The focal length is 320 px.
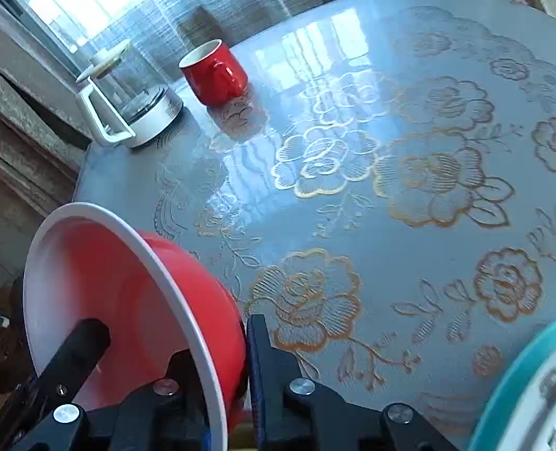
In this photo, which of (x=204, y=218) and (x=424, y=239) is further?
(x=204, y=218)

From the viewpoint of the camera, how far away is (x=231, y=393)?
8.1 cm

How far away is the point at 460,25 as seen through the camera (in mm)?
379

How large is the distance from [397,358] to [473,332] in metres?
0.056

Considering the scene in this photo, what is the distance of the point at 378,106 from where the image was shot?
1.109 ft

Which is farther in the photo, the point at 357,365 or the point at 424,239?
the point at 424,239

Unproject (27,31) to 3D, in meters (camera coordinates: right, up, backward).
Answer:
(-0.676, 0.572, -0.574)

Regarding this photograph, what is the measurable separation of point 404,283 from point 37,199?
122.6cm

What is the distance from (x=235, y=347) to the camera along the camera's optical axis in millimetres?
89

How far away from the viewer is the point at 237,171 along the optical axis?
36.5cm

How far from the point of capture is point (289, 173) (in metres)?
0.329

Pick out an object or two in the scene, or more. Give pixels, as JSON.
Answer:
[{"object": "teal plate", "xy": [527, 375]}]

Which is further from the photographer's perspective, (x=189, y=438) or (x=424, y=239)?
(x=424, y=239)

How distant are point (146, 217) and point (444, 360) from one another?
362mm

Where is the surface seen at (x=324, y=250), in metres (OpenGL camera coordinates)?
(0.038, -0.020, -0.261)

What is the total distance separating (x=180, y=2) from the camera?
29.79 inches

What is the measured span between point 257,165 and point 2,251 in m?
1.519

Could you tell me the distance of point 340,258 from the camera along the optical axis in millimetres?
250
